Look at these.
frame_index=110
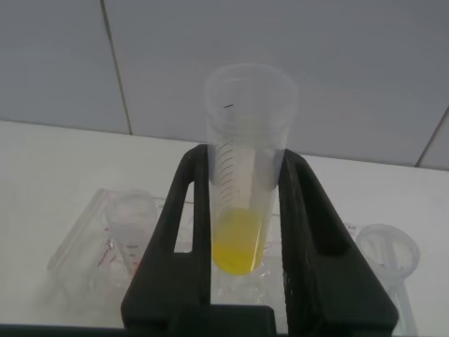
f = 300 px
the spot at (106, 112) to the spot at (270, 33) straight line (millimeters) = 253
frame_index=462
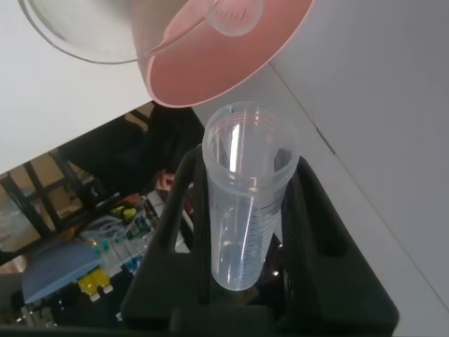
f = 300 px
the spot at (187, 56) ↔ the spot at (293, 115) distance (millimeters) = 222
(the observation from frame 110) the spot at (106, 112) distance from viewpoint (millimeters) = 436
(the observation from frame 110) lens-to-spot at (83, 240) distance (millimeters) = 326
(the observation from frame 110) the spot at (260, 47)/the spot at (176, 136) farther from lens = spot at (176, 136)
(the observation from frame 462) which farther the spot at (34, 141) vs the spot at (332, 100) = spot at (332, 100)
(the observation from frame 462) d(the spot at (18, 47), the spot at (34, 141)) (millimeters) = 131
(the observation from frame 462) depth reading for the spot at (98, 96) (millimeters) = 316
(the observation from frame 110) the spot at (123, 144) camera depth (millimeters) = 440
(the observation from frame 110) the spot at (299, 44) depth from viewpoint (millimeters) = 332
